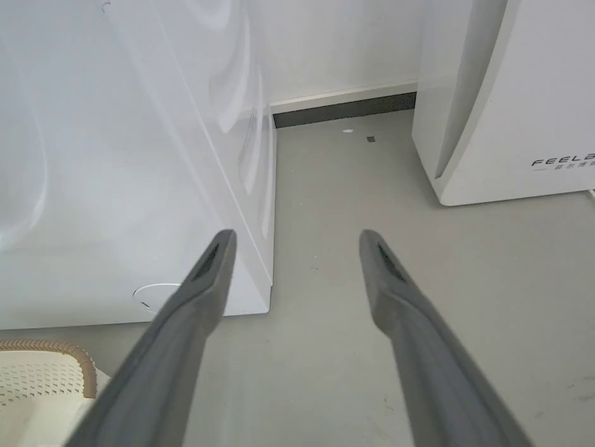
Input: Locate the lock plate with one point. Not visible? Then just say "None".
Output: None
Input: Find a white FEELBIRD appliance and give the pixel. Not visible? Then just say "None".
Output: [551, 92]
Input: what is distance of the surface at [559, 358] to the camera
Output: 39.7 cm
